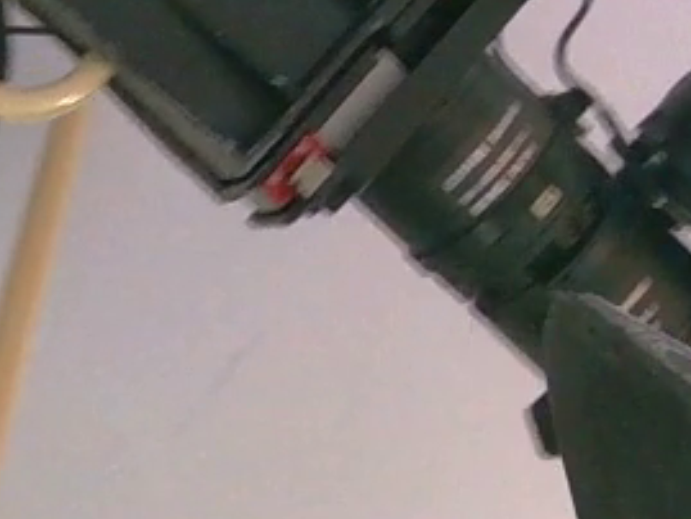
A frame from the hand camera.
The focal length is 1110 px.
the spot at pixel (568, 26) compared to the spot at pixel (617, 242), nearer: The spot at pixel (617, 242)
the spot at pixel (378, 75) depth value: 27.8cm
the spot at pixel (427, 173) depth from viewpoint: 29.1cm
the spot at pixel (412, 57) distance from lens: 28.1cm
